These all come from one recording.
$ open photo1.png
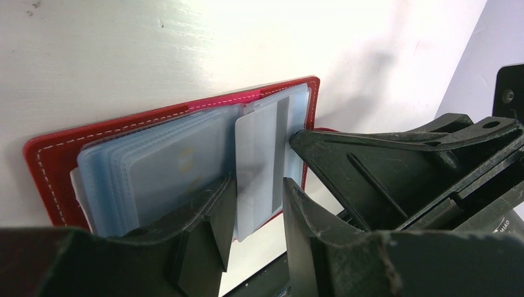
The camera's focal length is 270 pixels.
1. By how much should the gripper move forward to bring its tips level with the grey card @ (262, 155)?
1.9 cm
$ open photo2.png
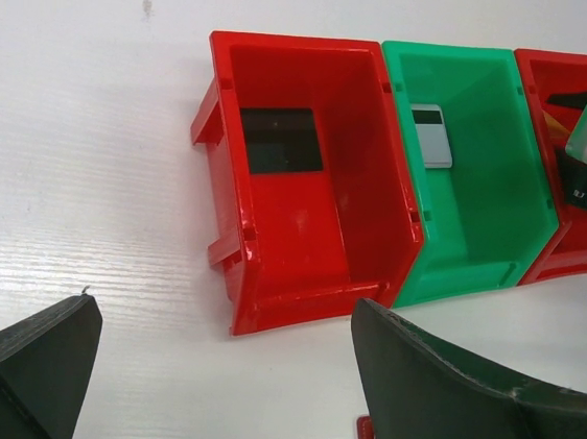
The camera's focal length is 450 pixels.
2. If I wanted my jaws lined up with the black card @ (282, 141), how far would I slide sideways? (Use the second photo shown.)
3.7 cm to the right
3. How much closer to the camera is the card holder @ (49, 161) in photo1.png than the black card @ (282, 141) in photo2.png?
26.6 cm
